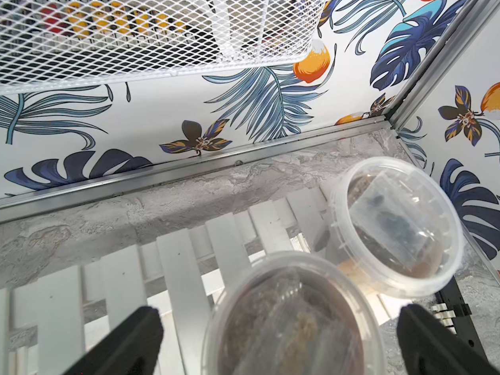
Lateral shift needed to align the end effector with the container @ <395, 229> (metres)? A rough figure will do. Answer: 0.06 m right
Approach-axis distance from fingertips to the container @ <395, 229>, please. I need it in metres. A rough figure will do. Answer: 0.05 m
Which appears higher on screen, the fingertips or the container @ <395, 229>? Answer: the container @ <395, 229>
